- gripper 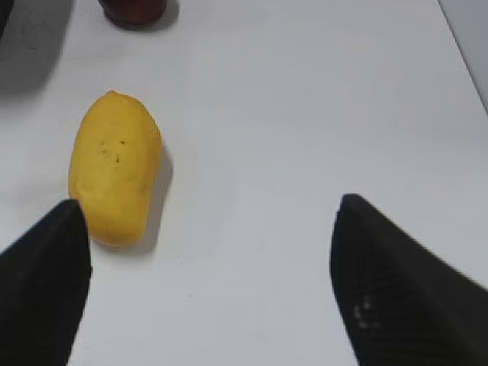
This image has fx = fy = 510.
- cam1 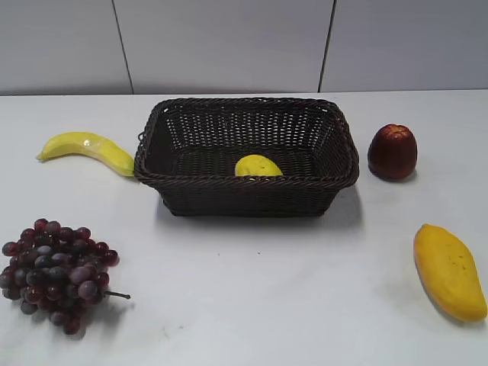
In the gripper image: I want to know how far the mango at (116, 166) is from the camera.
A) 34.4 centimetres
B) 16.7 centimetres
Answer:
A)
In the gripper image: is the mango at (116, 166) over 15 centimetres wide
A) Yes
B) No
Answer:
B)
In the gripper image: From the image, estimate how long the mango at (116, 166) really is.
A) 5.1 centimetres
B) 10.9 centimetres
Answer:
B)
